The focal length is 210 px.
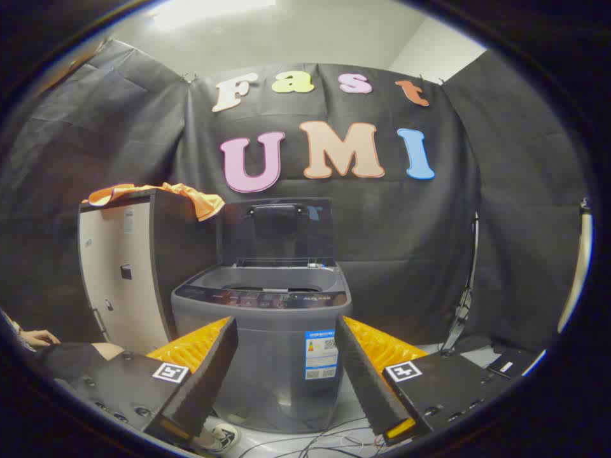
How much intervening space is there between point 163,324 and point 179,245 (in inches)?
8.68

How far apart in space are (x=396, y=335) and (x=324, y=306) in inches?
29.39

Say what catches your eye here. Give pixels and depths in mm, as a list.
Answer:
- washing machine (268, 343): 332 mm
- cabinet (125, 273): 334 mm

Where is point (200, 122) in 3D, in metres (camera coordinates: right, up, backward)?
(-0.531, 0.649, -0.853)

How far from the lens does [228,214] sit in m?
0.641

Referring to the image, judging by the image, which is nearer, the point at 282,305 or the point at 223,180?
the point at 282,305

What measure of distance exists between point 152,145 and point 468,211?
5.002 ft

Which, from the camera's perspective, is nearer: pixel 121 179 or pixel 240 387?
pixel 240 387

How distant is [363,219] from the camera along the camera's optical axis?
0.789m

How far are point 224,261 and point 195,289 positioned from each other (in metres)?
0.257

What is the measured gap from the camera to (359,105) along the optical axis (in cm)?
78.3

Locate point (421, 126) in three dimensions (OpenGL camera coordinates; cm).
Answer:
(56.2, 56.7, -76.7)

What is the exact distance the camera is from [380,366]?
7.4 centimetres

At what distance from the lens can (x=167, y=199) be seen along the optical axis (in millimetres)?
368

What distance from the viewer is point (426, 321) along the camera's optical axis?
0.807m

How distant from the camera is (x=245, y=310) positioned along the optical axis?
33.3 centimetres

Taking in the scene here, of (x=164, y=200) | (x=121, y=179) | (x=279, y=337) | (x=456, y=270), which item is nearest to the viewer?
(x=279, y=337)

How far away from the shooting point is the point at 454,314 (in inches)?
32.08
